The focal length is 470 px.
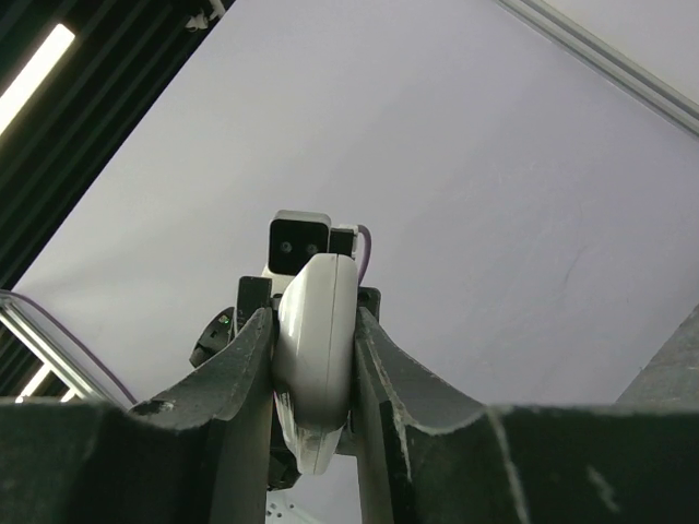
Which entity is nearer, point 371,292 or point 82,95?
point 371,292

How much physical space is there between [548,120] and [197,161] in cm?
62.1

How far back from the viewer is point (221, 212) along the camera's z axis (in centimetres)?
85.0

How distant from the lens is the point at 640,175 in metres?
0.804

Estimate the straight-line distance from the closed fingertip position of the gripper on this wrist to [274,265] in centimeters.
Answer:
18.6

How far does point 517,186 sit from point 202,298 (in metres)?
0.584

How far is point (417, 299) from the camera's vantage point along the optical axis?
81.9cm

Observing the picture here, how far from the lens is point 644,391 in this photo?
26.30 inches

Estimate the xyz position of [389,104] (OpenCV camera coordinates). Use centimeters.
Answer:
(6.9, -27.8, 83.8)

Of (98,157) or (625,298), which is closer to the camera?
(625,298)

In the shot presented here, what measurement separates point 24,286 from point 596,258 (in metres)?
1.042

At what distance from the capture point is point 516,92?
2.704 feet

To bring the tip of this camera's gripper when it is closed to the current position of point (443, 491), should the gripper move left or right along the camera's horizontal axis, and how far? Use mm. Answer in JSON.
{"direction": "right", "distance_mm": 21}

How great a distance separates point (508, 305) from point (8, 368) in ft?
11.804

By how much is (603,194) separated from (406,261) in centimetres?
34.1

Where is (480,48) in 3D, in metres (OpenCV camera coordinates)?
(0.225, -0.370, 0.831)

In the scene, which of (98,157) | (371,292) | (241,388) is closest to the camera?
(241,388)

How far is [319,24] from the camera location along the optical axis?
2.797 feet

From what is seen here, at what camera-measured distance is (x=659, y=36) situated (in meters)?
0.744

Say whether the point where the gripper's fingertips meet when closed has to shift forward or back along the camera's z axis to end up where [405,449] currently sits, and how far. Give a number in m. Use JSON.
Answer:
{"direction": "back", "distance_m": 0.096}

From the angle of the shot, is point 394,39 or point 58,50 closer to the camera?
point 394,39

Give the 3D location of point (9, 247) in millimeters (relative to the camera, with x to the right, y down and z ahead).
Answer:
(-1760, -77, 2316)

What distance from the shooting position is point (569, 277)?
805 mm

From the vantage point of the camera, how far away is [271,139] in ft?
2.786

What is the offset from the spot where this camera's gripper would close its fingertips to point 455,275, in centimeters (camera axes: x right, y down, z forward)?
(19.1, 0.6, 66.8)

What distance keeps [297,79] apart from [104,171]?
406 mm

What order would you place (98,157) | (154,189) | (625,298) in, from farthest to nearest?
(98,157) → (154,189) → (625,298)
